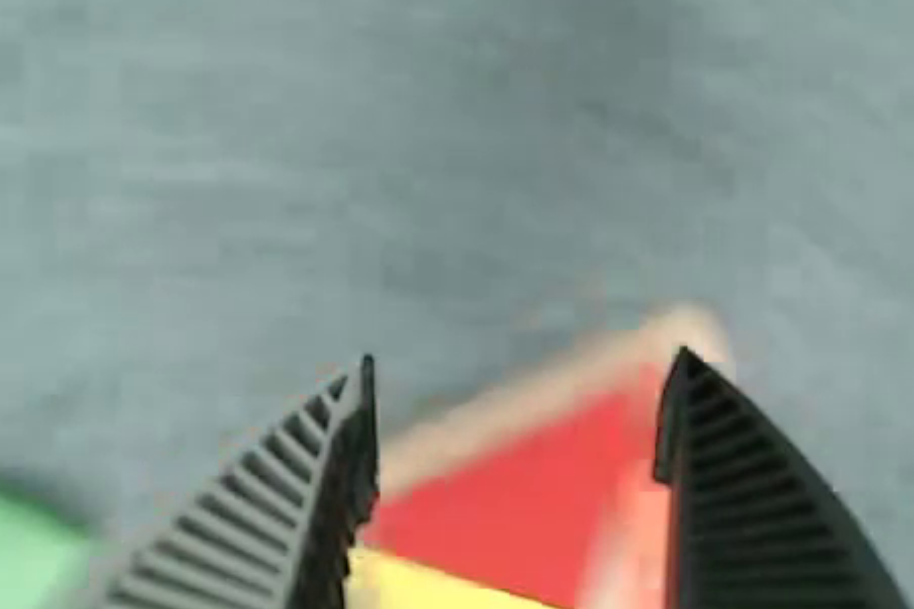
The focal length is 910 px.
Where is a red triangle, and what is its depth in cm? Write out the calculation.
Pixel: (510, 523)
Endpoints: (507, 444), (582, 590)
Size in pixels = sqrt((582 - 507)^2 + (590 - 444)^2) = 164 px
Real size ≈ 4.1 cm
Depth = focal length * real size / size in pixels = 910 * 4.1 / 164 = 22.7 cm
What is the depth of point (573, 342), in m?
0.21
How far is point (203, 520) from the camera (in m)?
0.09
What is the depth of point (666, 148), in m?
0.21
